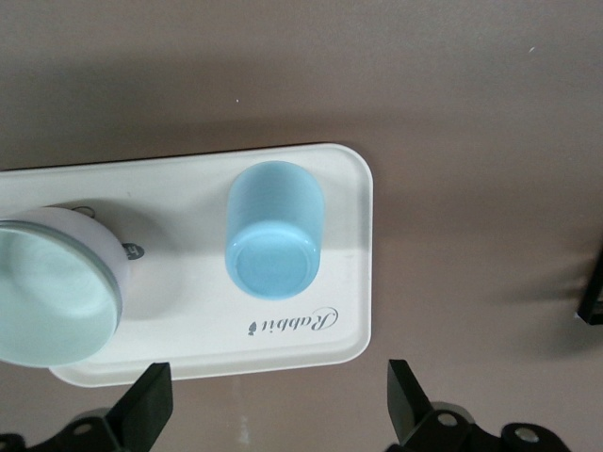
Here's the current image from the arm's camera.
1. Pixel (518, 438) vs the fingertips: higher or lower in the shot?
lower
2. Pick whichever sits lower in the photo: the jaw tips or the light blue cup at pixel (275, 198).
the jaw tips
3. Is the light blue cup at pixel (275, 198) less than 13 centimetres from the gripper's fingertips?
yep
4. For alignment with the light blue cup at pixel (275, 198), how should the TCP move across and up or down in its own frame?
left: 0.7 centimetres, then up: 7.6 centimetres
